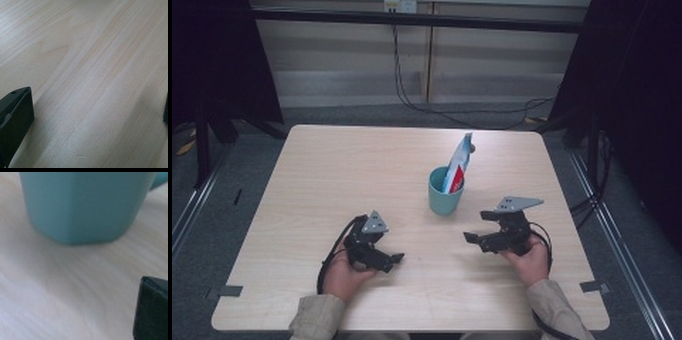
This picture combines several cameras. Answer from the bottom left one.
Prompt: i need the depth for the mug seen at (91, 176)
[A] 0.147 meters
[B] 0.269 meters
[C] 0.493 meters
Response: A

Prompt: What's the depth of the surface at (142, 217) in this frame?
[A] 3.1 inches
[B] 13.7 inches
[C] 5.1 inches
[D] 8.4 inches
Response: D

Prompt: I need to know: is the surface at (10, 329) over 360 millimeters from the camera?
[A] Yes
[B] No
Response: B

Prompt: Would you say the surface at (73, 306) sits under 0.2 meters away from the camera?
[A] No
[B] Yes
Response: B

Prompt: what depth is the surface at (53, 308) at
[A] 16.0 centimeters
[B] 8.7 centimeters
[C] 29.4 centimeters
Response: A

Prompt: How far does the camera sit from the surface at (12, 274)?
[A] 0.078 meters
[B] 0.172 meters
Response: B

